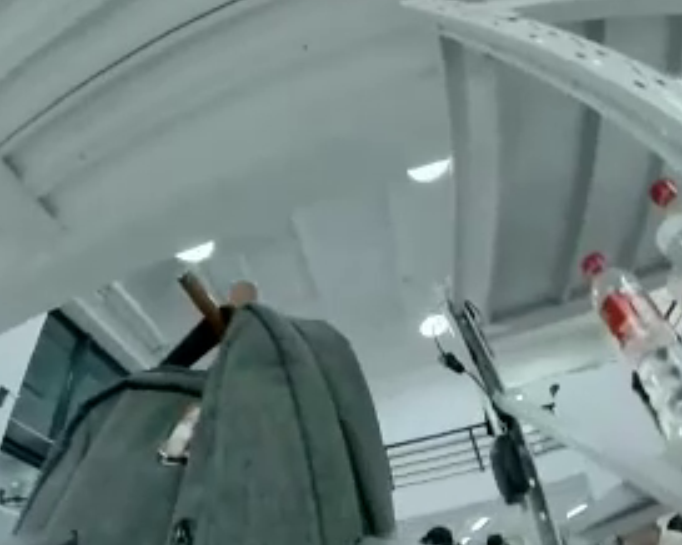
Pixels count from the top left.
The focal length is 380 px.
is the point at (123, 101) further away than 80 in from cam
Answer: no
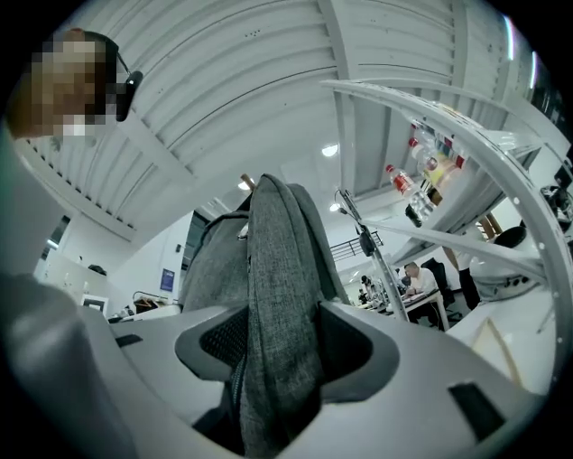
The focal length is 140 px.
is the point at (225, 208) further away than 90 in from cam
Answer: yes
